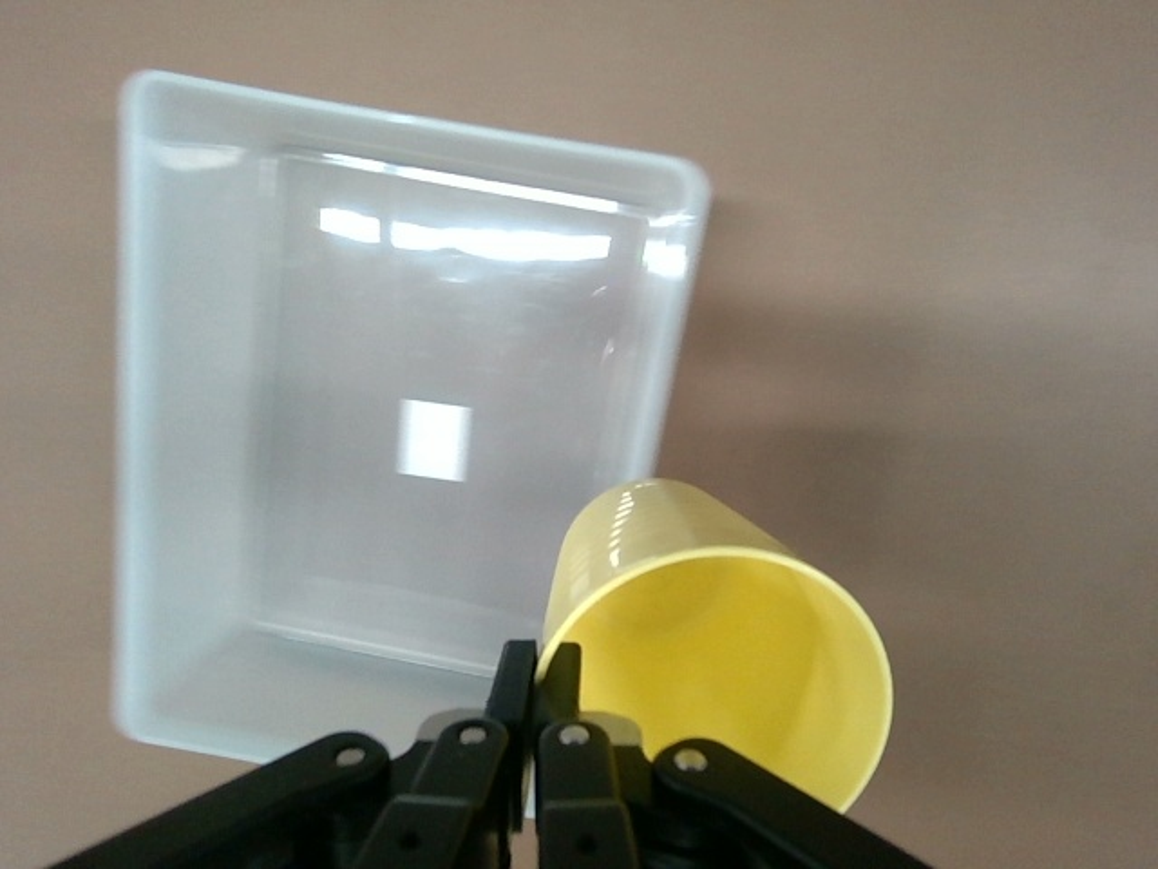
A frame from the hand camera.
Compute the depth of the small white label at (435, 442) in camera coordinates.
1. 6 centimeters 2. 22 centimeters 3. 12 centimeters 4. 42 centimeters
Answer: 4
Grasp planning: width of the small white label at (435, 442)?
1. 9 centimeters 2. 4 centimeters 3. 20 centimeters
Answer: 2
